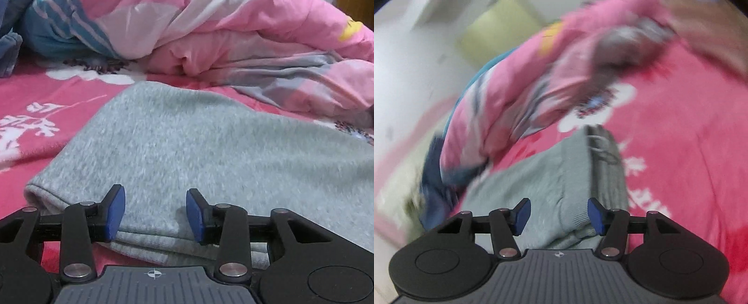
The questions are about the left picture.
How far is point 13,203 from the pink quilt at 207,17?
15.9 inches.
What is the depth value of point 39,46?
14.7 inches.
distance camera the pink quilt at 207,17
16.0 inches.
